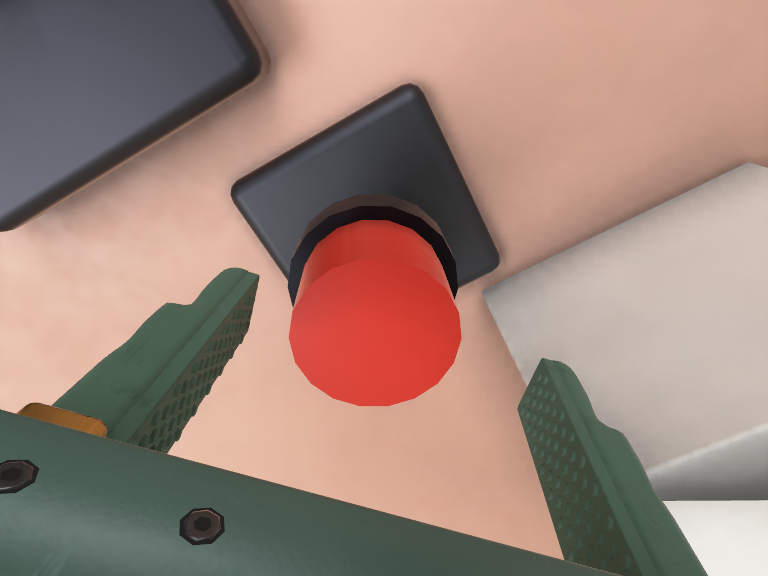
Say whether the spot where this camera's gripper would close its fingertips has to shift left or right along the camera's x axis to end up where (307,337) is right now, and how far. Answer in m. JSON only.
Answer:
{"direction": "left", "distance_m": 0.026}

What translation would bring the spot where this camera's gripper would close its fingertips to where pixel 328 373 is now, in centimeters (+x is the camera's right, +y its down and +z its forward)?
(-2.0, 1.0, 0.3)

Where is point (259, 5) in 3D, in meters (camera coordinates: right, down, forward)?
(-0.050, -0.114, 0.202)

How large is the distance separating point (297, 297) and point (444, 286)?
4.4 cm

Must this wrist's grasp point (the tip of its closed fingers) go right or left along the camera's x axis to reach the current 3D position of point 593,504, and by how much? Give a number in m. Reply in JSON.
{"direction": "right", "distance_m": 0.040}

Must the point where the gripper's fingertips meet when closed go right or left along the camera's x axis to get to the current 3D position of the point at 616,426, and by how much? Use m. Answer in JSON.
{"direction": "right", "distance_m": 0.069}

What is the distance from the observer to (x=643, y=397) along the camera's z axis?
157 mm

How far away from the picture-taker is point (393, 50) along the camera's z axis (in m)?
0.21

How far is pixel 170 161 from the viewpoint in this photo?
0.746 feet

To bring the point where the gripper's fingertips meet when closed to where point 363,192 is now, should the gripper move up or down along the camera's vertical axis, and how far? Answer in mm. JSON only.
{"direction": "up", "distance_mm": 60}

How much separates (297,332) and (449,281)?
0.06 m

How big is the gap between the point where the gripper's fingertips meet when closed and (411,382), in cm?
1.5

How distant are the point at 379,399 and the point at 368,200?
68 millimetres

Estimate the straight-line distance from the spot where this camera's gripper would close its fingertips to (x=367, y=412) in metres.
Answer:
0.15

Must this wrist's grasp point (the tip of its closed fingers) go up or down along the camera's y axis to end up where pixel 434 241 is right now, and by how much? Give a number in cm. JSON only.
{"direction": "up", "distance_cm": 3.3}

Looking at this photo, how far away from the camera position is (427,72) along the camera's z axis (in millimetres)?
215

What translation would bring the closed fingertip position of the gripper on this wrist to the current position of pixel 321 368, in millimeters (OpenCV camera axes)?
(-22, 8, 2)

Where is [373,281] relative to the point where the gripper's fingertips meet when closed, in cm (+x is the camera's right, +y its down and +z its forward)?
(-0.6, -1.9, -1.0)

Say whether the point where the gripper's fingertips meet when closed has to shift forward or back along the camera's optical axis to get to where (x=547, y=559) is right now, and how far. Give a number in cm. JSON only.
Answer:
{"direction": "back", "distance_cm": 8.8}

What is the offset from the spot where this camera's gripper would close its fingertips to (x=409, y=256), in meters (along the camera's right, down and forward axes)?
(0.004, -0.026, -0.005)
